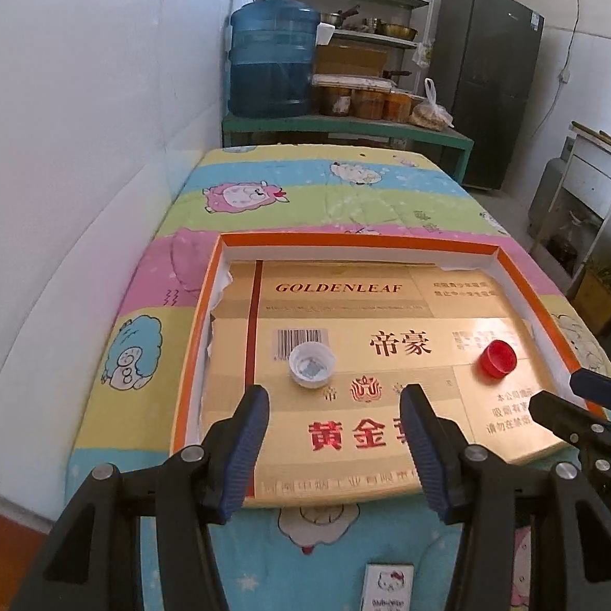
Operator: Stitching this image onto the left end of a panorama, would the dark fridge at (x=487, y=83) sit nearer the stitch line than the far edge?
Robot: Yes.
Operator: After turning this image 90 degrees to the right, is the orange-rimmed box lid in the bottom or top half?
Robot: Bottom.
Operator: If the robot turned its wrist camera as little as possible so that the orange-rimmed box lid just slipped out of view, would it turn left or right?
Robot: Left.
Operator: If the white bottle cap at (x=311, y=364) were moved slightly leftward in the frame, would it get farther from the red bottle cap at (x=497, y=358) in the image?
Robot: Yes.
